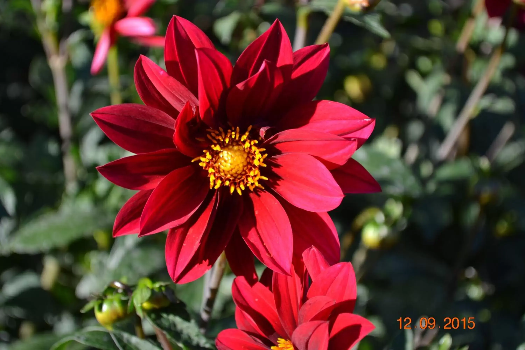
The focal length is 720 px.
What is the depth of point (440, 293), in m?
0.43
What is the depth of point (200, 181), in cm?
26.3
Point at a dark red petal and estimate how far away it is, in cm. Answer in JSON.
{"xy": [328, 119], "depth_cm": 24.9}
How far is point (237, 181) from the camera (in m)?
0.27
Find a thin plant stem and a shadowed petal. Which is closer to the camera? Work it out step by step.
Thin plant stem: pixel (474, 95), depth ≈ 39.5 cm
Shadowed petal: pixel (143, 169), depth ≈ 24.2 cm
Compare the depths: 24.2 < 39.5
Closer to the camera: shadowed petal
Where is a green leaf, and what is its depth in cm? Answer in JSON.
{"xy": [58, 229], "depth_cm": 34.6}
